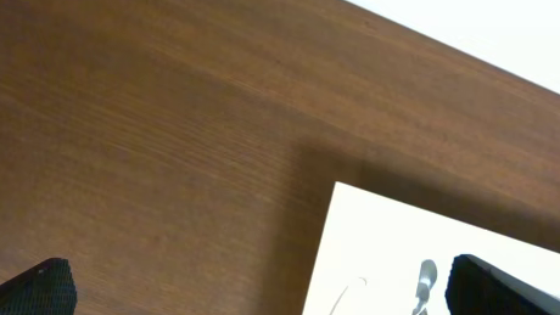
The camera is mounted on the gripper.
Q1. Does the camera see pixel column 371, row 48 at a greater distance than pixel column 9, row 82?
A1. yep

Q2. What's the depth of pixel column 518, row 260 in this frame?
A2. I'd estimate 39.1 centimeters.

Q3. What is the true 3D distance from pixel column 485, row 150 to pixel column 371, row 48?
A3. approx 17.5 centimeters

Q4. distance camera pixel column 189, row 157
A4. Looks like 39.4 centimeters.

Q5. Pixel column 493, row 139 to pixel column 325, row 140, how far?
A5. Roughly 20.4 centimeters.

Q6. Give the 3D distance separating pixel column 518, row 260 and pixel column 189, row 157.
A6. 33.4 centimeters

